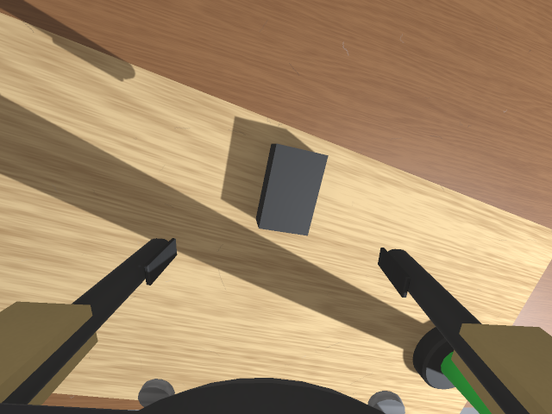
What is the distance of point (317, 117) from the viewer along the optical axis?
0.23m

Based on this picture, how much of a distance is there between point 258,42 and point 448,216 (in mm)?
269

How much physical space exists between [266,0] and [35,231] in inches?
10.71

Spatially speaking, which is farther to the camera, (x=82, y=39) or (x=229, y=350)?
(x=229, y=350)

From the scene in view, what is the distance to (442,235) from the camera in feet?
0.94

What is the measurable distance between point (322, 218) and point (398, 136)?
11.2 cm

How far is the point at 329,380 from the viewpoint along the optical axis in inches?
12.23

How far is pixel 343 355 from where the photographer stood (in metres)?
0.30

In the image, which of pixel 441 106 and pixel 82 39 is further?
pixel 441 106

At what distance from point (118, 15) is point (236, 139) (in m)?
0.12

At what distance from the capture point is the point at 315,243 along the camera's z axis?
259 millimetres

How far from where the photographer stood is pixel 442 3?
0.22m

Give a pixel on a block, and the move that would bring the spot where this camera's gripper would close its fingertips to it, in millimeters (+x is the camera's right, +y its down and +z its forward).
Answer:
(290, 189), offset (12, -38, 85)

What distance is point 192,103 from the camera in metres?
0.21

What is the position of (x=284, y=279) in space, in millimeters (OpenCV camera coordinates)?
(9, 78, 263)

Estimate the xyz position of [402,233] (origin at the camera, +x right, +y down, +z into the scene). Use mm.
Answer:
(142, 30, 275)

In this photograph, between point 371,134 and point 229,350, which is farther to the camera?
point 229,350

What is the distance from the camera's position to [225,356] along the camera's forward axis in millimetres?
274
